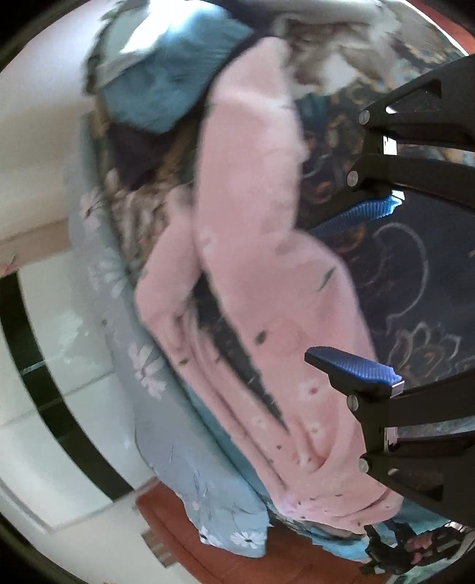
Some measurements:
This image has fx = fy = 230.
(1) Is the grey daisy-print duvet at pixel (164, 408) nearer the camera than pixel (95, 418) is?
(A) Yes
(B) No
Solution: (A)
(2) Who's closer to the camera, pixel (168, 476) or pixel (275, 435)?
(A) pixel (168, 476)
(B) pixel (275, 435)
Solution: (B)
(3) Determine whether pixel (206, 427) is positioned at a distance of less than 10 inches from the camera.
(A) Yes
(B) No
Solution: (B)
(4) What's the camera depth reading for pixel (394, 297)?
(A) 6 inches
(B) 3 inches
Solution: (A)
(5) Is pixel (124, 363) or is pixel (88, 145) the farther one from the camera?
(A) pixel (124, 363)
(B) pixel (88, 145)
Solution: (A)
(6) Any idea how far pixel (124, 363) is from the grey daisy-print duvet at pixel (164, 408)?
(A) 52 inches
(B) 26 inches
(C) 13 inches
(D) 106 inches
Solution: (C)
